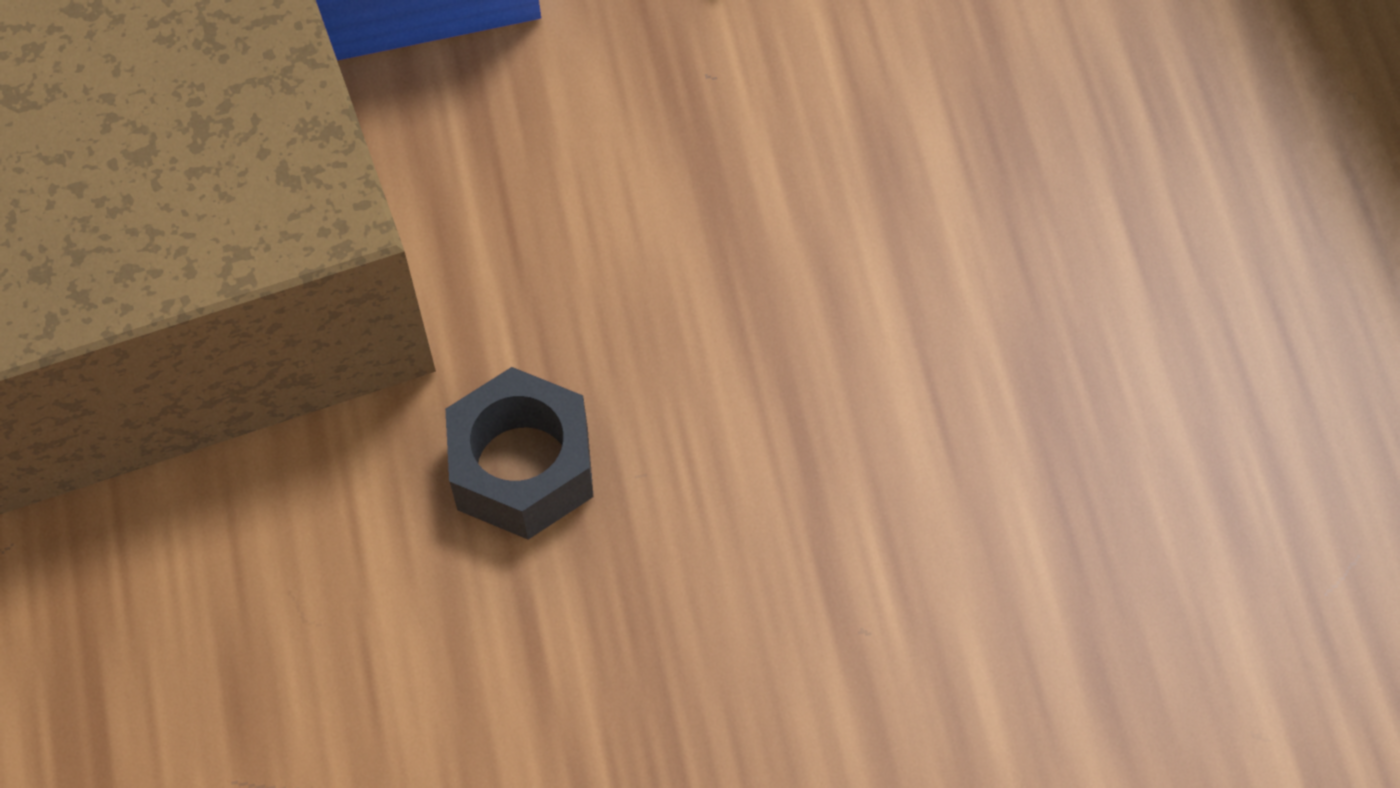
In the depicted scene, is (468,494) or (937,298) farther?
(937,298)

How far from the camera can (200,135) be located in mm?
327

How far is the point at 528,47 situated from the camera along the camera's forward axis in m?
0.376

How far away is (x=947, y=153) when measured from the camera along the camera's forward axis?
366mm

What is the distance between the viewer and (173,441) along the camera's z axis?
13.44 inches

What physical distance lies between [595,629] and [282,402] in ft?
0.181

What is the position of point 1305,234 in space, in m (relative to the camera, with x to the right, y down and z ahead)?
(0.089, -0.024, 0.359)

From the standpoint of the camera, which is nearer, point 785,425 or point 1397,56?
point 785,425

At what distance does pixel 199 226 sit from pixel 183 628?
56 millimetres

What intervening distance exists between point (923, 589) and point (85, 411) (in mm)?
116

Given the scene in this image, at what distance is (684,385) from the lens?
0.350 metres

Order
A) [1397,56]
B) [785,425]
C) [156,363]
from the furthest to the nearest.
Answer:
1. [1397,56]
2. [785,425]
3. [156,363]

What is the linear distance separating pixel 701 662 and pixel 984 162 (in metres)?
0.090

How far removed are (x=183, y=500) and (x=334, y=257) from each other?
1.90 inches

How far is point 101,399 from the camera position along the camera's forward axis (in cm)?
32.5

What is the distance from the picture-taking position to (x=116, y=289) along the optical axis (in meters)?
0.317

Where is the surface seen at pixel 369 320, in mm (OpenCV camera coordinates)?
(-45, -10, 332)

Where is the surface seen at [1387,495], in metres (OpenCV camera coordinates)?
(0.096, 0.014, 0.340)

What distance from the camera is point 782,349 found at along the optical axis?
0.352 metres

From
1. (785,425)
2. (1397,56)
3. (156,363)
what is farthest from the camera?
(1397,56)

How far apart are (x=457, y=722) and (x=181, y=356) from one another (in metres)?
0.061

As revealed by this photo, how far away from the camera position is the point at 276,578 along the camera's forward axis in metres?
0.338

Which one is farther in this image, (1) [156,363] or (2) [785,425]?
(2) [785,425]
